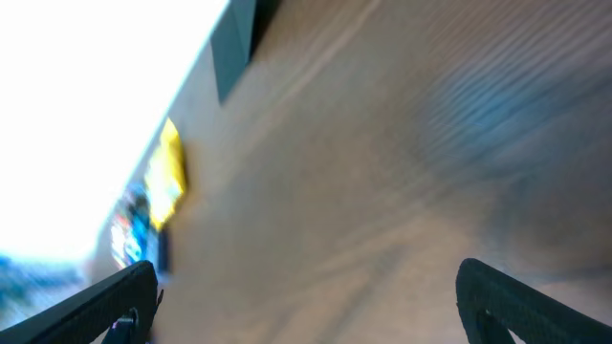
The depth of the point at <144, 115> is 28.8 in.
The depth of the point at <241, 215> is 13.5 in.
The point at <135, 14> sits 22.3 in from the camera.
